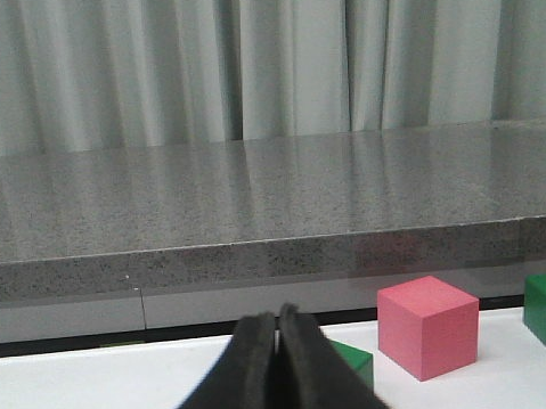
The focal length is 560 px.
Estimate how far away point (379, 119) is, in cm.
115.6
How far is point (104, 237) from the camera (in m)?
0.572
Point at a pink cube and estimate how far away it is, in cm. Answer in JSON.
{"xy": [428, 316], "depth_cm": 44.6}
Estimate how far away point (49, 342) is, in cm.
56.2
